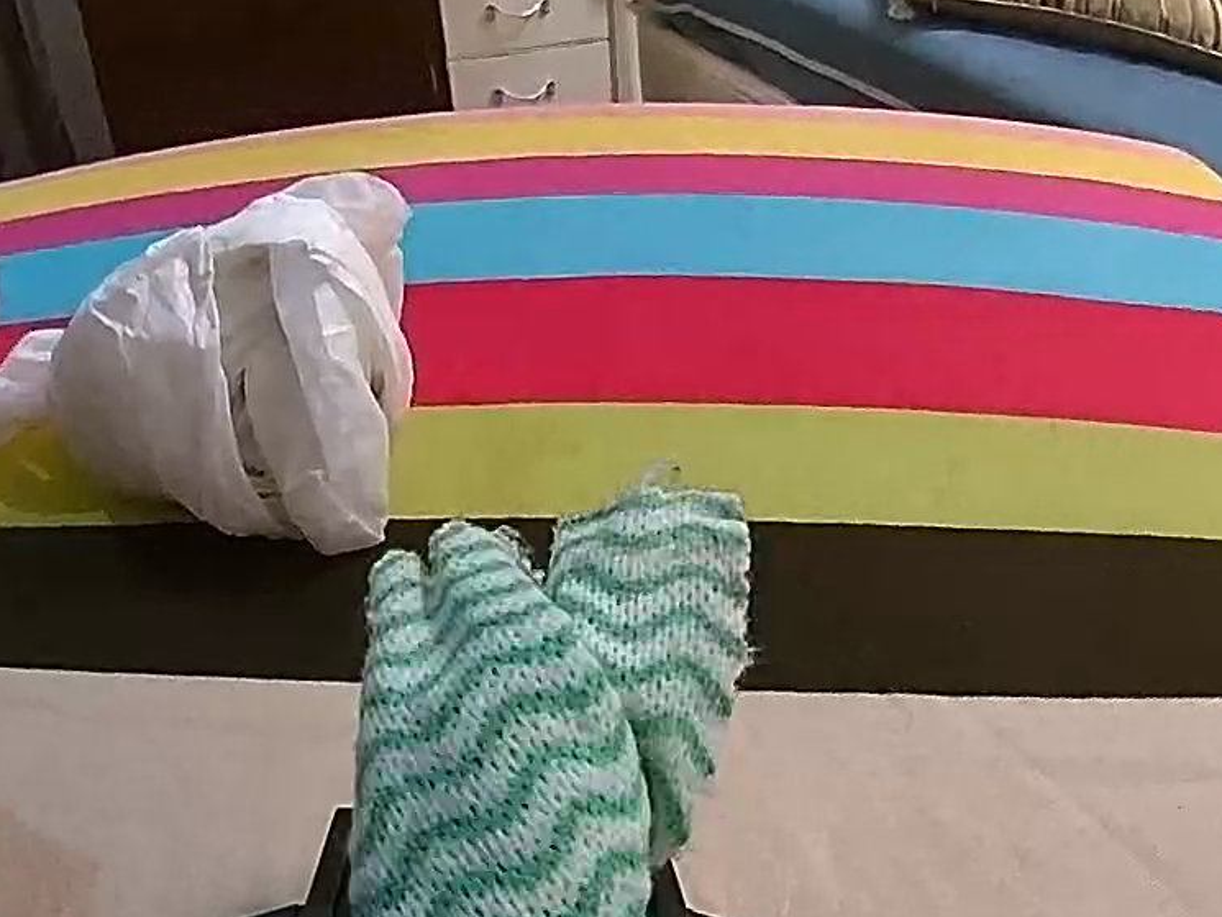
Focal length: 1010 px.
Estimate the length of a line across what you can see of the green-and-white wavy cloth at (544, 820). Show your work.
True size ≈ 3.5 cm
Edge pixels: (354, 810), (692, 829)
Apparent size = √((692 - 354)² + (829 - 810)²) = 339 px
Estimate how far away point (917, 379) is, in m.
0.23
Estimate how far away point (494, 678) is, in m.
0.10
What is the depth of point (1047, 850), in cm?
14.1
